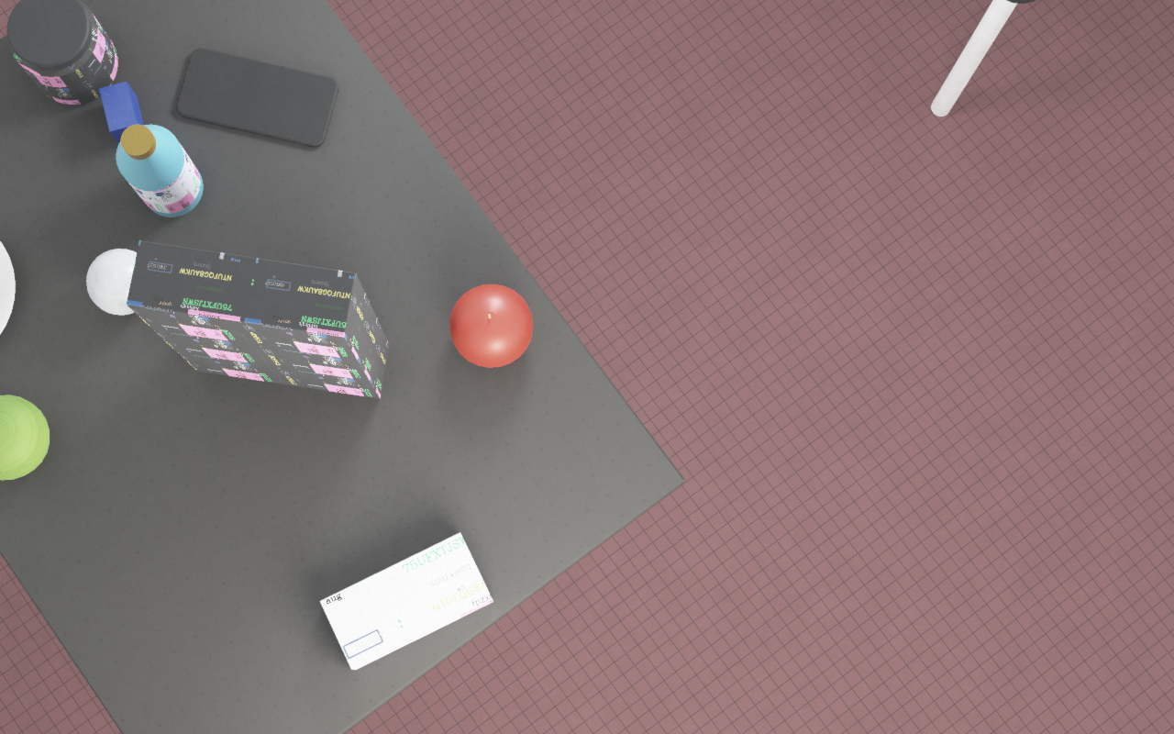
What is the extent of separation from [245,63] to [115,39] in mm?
138

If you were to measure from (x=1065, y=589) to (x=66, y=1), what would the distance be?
1549mm

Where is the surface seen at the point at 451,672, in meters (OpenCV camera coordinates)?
(-0.186, 0.419, 2.483)

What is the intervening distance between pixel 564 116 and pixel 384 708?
0.884 metres

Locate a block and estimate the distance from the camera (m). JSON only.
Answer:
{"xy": [120, 108], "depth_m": 1.783}

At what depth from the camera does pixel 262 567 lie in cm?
174.0

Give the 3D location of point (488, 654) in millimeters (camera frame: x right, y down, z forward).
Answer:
(-136, 396, 2488)

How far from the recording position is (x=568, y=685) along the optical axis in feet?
8.142

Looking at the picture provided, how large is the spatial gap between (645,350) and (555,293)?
0.153 meters

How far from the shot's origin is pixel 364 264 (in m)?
1.798

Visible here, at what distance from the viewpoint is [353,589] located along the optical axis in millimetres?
1700

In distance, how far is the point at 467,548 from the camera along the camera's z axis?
1.709m

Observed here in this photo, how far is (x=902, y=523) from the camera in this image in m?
2.529

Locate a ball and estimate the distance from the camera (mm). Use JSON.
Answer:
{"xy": [111, 280], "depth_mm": 1727}

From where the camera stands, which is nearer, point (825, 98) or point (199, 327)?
point (199, 327)

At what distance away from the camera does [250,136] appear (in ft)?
5.979

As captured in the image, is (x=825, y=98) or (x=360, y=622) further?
(x=825, y=98)

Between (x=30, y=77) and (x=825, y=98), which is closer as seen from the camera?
(x=30, y=77)

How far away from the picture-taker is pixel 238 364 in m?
1.701
